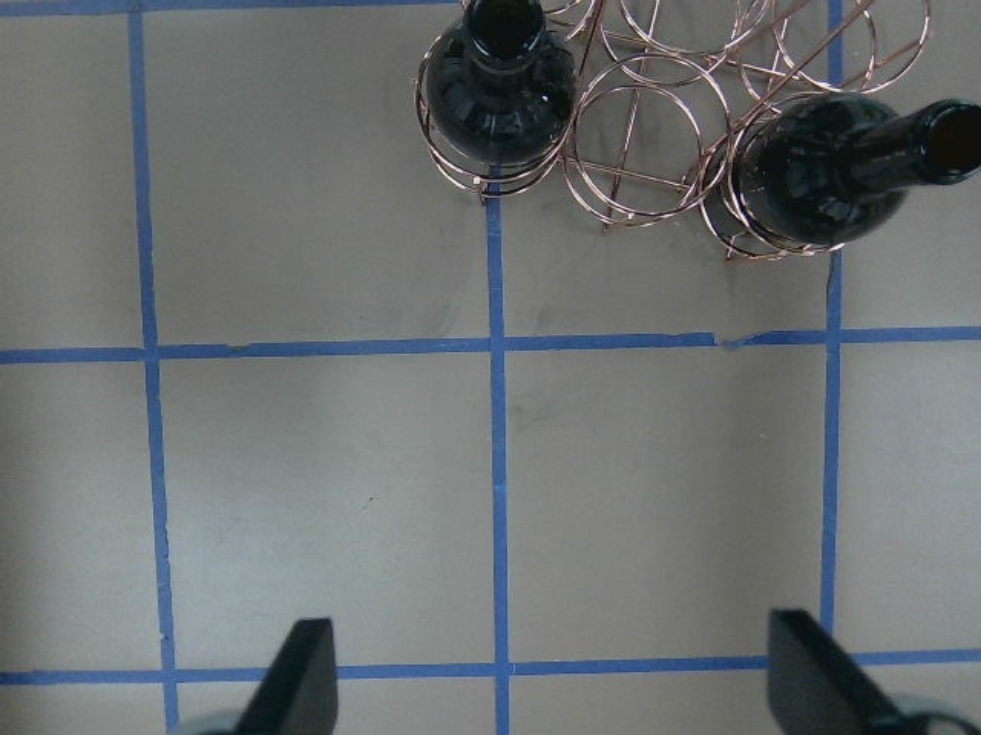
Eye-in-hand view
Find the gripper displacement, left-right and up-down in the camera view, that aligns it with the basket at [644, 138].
Just 9.0 cm to the right and 18.4 cm up.

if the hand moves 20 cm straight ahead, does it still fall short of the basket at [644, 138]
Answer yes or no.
yes

